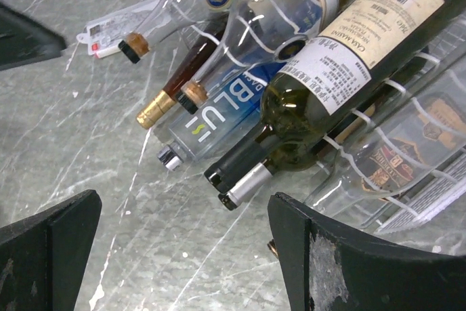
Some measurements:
<question>How far do I need to slide sideways to line up with the paper label at [376, 23]? Reply in plain English.</question>
<answer>The left-right offset of the paper label at [376, 23] with respect to the end effector is 0.152 meters right.</answer>
<question>How much farther forward along the gripper's pointing direction is the paper label at [376, 23] than the fingertips? Reply in plain English.</question>
<answer>Ignoring sideways offset, the paper label at [376, 23] is ahead of the fingertips along the gripper's axis by 0.157 meters.</answer>
